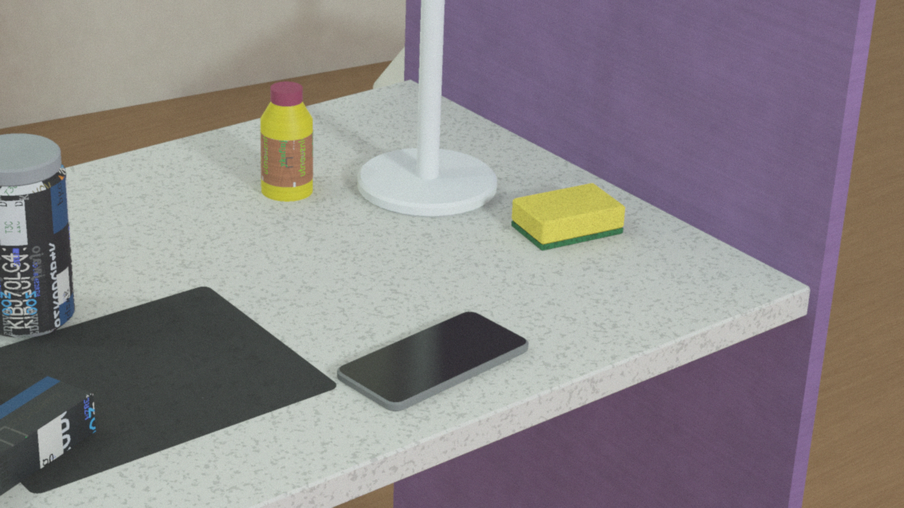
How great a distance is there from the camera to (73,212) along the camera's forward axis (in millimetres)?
1717

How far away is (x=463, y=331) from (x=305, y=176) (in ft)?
0.992

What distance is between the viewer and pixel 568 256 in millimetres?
1672

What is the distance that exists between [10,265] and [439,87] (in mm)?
463

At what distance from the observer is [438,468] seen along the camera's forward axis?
220.3cm

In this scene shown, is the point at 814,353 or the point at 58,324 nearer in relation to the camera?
the point at 58,324

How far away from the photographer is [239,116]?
395.5 centimetres

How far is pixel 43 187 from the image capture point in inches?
57.20

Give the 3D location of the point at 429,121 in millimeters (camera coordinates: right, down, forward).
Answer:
(-22, -125, 1748)

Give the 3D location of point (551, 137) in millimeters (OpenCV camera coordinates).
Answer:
(101, -118, 1869)

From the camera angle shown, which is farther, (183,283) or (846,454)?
(846,454)

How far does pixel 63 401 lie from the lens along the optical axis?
4.455ft

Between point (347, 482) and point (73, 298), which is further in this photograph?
point (73, 298)

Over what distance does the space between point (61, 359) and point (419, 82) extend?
454mm

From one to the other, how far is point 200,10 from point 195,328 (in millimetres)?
2533

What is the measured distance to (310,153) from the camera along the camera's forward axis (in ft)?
5.731

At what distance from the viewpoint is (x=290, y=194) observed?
1.750 metres
